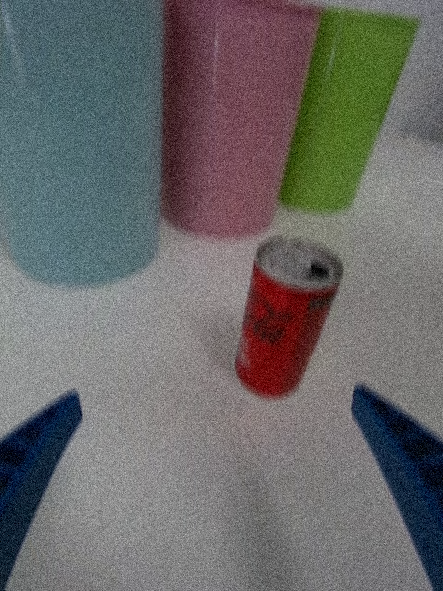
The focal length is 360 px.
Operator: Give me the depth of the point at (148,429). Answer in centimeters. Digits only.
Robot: 23.2
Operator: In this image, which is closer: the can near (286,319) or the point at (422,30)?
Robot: can near (286,319)
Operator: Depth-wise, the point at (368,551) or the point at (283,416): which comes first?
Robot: point at (368,551)
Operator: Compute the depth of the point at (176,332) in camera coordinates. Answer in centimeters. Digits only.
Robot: 30.5
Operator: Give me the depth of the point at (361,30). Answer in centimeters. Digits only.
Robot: 37.8
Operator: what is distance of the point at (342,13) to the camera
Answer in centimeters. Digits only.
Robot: 37.0
